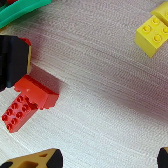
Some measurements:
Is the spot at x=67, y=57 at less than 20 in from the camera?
yes
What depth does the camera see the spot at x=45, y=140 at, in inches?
approx. 8.0 in
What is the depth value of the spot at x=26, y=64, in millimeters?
approx. 178 mm
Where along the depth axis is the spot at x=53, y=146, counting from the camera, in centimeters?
approx. 20.0 cm
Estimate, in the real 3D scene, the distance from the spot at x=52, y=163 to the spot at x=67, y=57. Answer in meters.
approx. 0.153 m
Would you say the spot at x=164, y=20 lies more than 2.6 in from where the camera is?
yes
